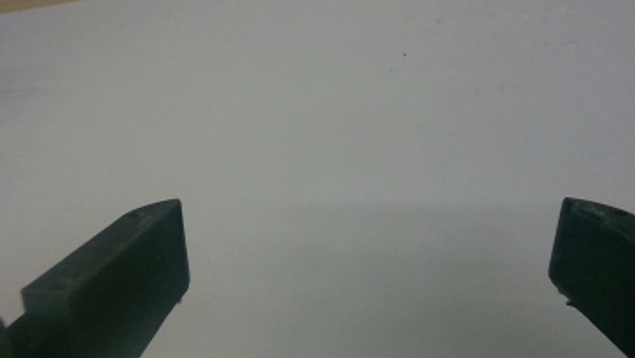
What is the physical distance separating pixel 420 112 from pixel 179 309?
155 mm

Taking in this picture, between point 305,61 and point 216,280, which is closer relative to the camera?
point 216,280

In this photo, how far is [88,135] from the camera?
272 mm

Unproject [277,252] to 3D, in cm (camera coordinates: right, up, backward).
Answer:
(-1.9, -3.4, -17.8)

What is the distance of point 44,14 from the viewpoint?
1.411 ft

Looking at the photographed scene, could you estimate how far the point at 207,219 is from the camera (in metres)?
0.201

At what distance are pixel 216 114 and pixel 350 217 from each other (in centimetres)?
12.2

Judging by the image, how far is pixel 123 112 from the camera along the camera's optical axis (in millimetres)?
278

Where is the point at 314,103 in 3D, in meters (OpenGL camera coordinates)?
(-0.002, 0.045, -0.229)

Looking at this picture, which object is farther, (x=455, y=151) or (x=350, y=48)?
(x=350, y=48)

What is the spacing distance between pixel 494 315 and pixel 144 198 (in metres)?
0.190

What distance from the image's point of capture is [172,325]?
6.74 inches

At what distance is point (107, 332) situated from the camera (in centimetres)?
6.5

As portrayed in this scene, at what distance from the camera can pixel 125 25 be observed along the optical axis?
35.9cm

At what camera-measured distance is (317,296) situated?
161 mm

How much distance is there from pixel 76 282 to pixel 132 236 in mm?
15

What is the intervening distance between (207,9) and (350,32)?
0.474 feet

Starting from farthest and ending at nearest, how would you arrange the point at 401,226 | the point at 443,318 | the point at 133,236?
the point at 401,226 > the point at 443,318 > the point at 133,236

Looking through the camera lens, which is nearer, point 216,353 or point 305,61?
point 216,353

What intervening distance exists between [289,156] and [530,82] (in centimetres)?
13.3

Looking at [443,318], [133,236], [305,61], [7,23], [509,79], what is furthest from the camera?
[7,23]

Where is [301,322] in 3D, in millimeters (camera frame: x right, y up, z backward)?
(-6, -59, -156)

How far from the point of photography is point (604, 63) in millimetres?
188
